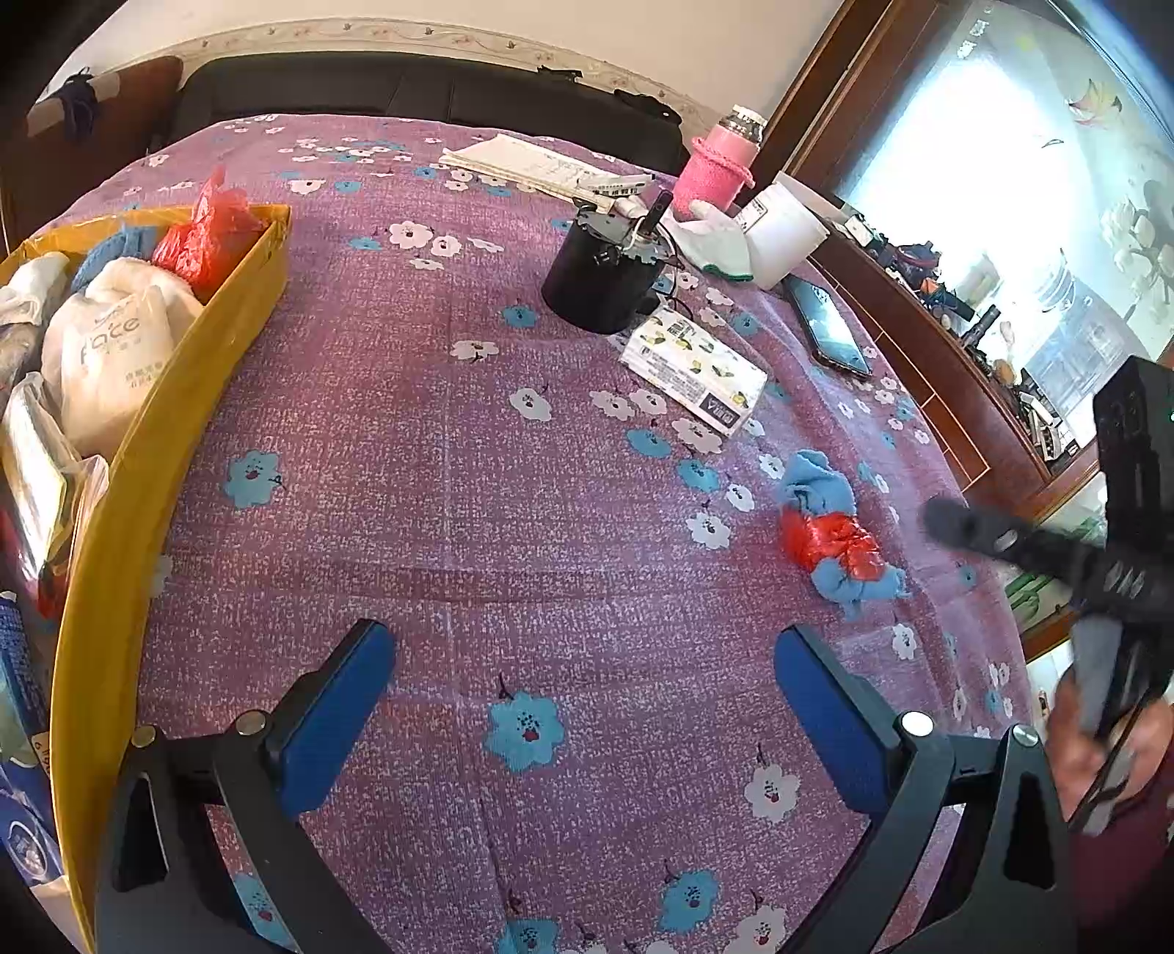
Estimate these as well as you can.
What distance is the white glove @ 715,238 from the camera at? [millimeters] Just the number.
370

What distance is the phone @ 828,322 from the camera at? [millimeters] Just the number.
410

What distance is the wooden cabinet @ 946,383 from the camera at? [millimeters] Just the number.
715

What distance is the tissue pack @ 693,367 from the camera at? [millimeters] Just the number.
212

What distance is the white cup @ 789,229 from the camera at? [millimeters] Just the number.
361

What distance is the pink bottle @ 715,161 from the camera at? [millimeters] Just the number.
434

